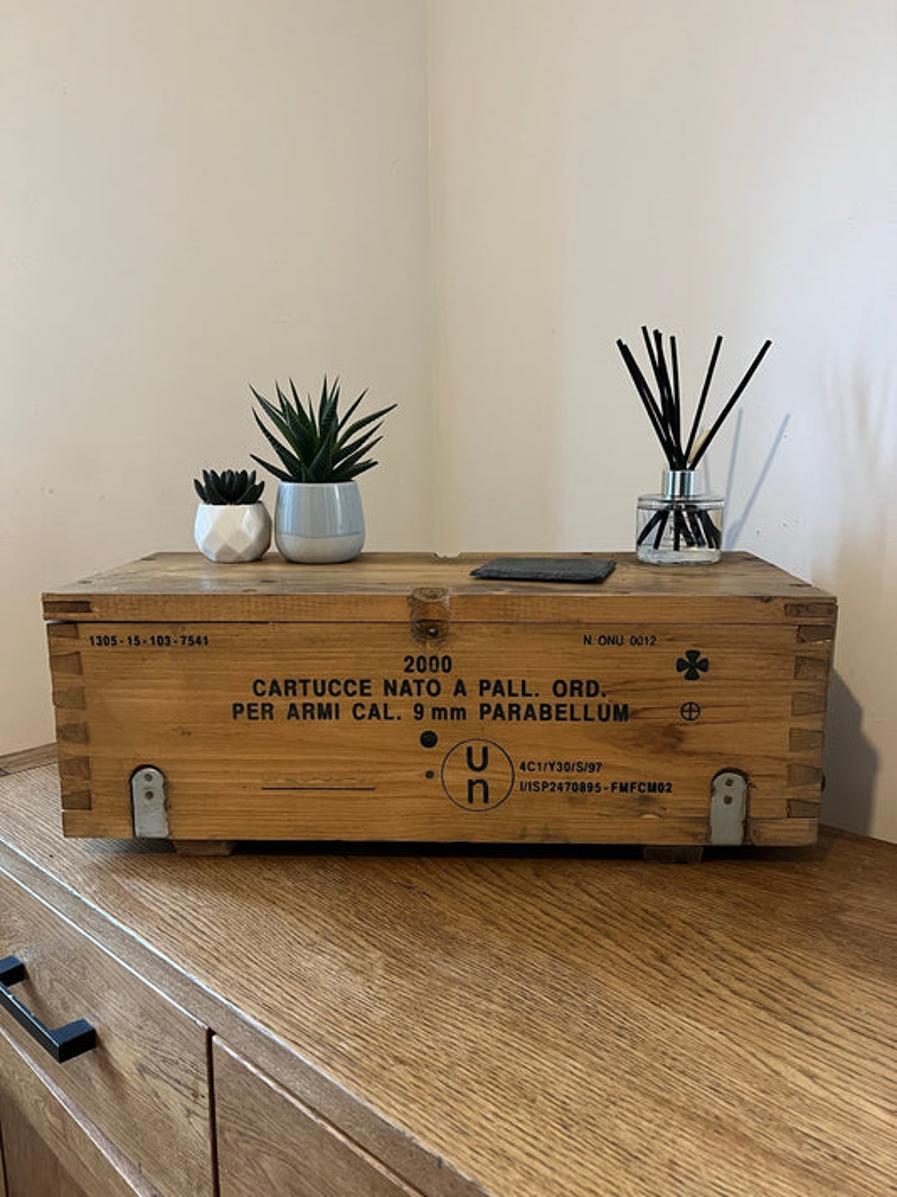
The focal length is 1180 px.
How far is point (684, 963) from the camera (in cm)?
67.0
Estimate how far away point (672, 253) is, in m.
0.992
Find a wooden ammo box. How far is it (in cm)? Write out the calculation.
Position in the image: (441, 701)
Edges: (58, 701), (825, 707)
Apparent size = √((825 − 58)² + (707 − 701)²) = 767 px
Real size ≈ 50.3 cm
Depth = focal length × real size ÷ apparent size = 1180 × 50.3 ÷ 767 = 77.4 cm
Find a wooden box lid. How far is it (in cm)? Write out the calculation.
Position in the image: (428, 593)
Edges: (51, 593), (832, 600)
Apparent size = √((832 − 51)² + (600 − 593)²) = 781 px
Real size ≈ 51.0 cm
Depth = focal length × real size ÷ apparent size = 1180 × 51.0 ÷ 781 = 77.1 cm
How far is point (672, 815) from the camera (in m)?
0.771
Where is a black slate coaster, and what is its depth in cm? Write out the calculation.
Position in the image: (546, 569)
Edges: (470, 571), (613, 569)
Apparent size = √((613 − 470)² + (571 − 569)²) = 143 px
Real size ≈ 9.9 cm
Depth = focal length × real size ÷ apparent size = 1180 × 9.9 ÷ 143 = 81.7 cm
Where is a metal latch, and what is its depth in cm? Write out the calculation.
Position in the image: (727, 807)
Edges: (726, 842), (731, 770)
Apparent size = √((731 − 726)² + (842 − 770)²) = 72 px
Real size ≈ 4.7 cm
Depth = focal length × real size ÷ apparent size = 1180 × 4.7 ÷ 72 = 77.0 cm
